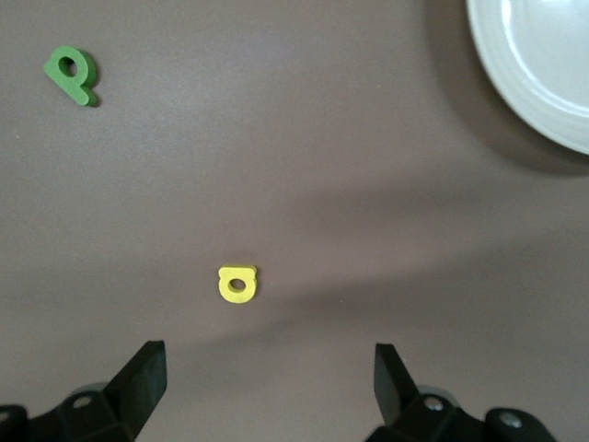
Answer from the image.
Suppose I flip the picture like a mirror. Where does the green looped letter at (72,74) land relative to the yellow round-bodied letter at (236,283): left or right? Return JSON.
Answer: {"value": "right"}
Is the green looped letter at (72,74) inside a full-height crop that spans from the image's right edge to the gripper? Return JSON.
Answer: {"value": "no"}
